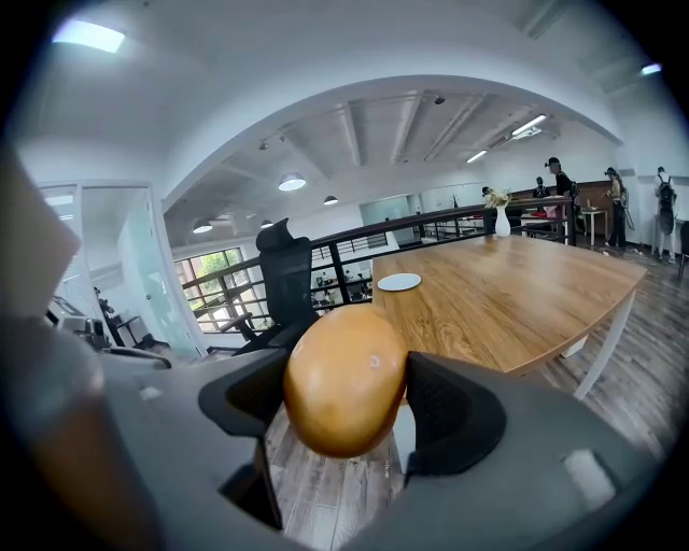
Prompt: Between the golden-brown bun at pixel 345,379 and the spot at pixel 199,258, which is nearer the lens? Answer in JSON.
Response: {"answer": "golden-brown bun at pixel 345,379"}

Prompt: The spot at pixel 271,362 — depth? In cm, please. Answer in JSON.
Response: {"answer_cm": 6.6}

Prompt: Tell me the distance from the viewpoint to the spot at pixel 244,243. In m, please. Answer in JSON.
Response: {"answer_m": 5.502}

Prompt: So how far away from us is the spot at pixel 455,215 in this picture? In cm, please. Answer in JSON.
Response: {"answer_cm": 103.0}

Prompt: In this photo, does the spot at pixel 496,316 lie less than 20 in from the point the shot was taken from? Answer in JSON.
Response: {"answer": true}

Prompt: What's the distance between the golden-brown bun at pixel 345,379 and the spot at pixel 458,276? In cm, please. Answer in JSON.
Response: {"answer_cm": 57.2}

